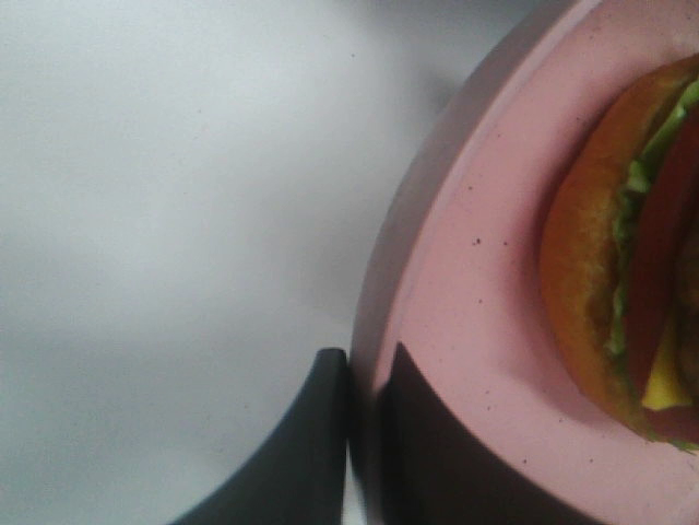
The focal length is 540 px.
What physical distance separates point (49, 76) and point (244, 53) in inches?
2.44

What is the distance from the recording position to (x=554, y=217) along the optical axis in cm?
14.0

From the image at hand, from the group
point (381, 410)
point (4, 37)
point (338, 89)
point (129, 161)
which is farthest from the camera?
point (338, 89)

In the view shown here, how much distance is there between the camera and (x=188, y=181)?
0.196m

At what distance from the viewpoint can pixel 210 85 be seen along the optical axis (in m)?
0.190

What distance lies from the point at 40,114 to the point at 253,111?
0.068 metres

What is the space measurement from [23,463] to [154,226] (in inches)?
3.72

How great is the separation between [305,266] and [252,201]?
0.125 ft

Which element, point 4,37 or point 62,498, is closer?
point 4,37

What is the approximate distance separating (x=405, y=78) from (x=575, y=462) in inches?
6.18

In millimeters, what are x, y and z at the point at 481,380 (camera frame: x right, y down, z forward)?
(34, 35, 141)

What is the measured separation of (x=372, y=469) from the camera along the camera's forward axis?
98mm

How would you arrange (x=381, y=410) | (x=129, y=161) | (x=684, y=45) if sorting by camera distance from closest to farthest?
(x=381, y=410)
(x=684, y=45)
(x=129, y=161)

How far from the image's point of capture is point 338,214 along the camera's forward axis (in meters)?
0.233

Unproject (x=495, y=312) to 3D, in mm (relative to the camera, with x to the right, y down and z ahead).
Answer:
(37, 18, 140)

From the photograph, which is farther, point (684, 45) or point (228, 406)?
point (228, 406)

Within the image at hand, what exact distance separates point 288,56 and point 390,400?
0.487 ft

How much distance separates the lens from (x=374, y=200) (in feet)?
0.789

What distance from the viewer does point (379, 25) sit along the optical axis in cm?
21.9

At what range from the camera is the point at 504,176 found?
13.0 cm

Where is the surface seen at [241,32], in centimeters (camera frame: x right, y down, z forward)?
(-3.7, -7.3, 19.1)

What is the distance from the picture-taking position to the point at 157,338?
0.206 m

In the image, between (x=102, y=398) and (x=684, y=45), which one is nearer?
(x=684, y=45)
